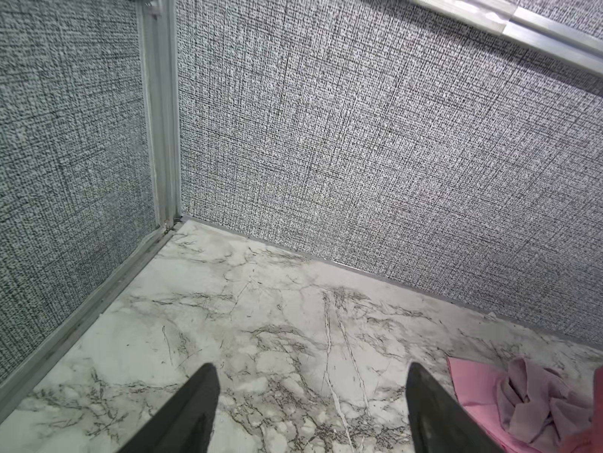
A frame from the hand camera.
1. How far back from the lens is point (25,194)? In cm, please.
31 centimeters or so.
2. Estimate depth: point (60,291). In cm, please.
I'd estimate 39 centimeters.
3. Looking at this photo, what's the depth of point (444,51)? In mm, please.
It's roughly 390 millimeters from the lens.
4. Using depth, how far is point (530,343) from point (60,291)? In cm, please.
About 91 centimeters, straight-line.
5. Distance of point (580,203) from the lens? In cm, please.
Maybe 48 centimeters.
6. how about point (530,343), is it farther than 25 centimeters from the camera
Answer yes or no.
yes
